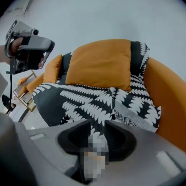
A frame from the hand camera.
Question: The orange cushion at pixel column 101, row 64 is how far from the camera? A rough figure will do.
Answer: 31 cm.

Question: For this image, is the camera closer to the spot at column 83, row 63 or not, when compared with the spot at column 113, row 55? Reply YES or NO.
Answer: NO.

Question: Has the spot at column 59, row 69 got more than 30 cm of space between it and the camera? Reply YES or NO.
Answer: YES.

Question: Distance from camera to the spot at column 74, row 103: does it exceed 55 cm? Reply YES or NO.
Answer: NO.

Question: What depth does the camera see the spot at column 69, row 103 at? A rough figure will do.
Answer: 30 cm.

